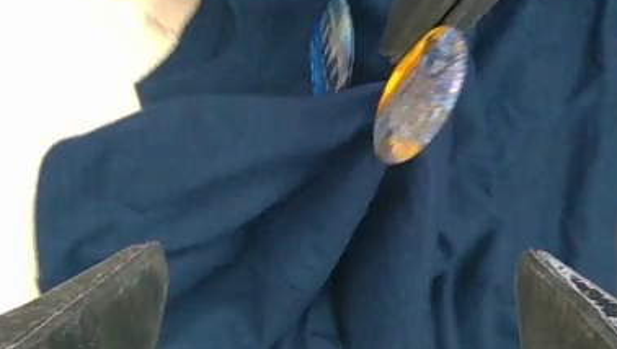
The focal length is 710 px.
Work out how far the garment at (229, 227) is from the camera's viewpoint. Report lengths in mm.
Roughly 274 millimeters from the viewpoint.
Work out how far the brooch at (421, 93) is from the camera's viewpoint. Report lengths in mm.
Roughly 205 millimeters from the viewpoint.
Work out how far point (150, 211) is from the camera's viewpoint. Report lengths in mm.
Roughly 275 millimeters from the viewpoint.
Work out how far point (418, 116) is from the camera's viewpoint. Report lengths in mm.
Roughly 207 millimeters from the viewpoint.
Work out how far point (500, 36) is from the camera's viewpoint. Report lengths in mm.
Roughly 379 millimeters from the viewpoint.
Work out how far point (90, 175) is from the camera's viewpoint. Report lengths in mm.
Roughly 282 millimeters from the viewpoint.
